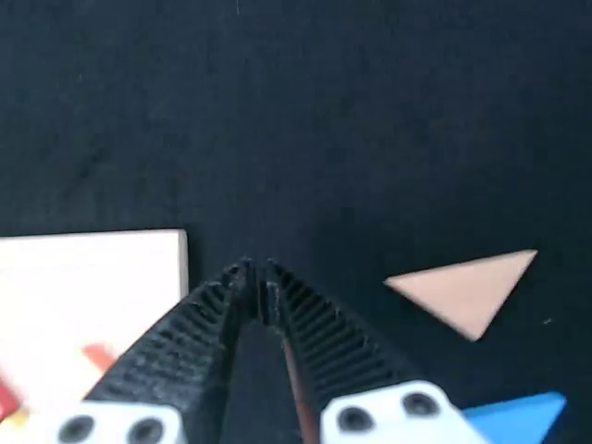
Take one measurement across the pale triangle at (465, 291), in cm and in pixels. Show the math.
True span ~ 2.7 cm
Edge pixels: (460, 263), (475, 339)
Span in the image = sqrt((475 - 460)**2 + (339 - 263)**2) = 77 px
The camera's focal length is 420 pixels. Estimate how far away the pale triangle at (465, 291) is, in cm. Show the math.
Depth = focal length * true span / span in the image = 420 * 2.7 / 77 = 14.7 cm
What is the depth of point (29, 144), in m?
0.16
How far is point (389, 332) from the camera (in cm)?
14.9
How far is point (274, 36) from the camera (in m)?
0.16
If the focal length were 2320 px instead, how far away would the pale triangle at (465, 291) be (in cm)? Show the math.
Depth = focal length * true span / span in the image = 2320 * 2.7 / 77 = 81.4 cm
